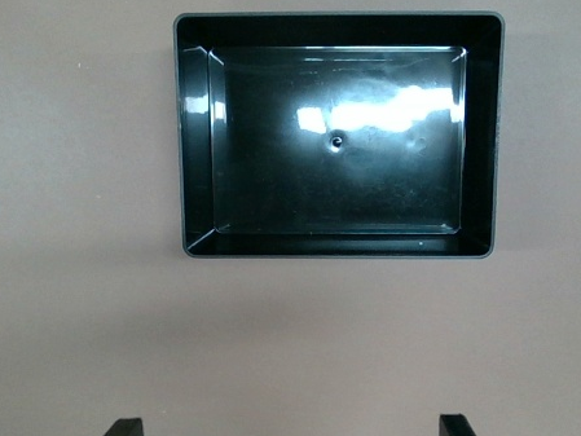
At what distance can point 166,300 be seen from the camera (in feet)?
2.119

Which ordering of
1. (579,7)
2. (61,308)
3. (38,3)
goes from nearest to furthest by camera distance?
1. (579,7)
2. (38,3)
3. (61,308)

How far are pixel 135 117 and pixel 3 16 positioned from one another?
0.188 meters

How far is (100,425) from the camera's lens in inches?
26.61

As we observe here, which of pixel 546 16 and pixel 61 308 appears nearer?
pixel 546 16

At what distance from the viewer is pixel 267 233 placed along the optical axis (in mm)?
622

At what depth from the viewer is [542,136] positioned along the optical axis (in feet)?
1.886

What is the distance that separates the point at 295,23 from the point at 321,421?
0.484 m

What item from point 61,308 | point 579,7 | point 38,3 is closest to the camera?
point 579,7

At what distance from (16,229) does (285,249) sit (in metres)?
0.354

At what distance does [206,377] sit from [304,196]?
27.0 cm

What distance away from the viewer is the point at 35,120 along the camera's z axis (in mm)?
630

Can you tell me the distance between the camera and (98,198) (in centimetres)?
63.7

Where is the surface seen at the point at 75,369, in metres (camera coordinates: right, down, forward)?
(-0.283, 0.201, 0.670)

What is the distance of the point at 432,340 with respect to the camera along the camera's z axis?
2.029ft

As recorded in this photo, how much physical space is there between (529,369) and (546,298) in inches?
3.77

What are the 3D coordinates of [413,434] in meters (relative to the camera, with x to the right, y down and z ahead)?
(0.162, 0.286, 0.637)

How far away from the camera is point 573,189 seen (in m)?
0.579

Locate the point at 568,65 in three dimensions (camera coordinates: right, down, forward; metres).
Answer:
(0.321, -0.176, 0.562)

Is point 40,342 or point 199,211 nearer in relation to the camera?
point 199,211

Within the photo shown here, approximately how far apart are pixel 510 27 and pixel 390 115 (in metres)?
0.168

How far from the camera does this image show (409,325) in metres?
0.619

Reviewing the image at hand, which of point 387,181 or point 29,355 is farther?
point 29,355
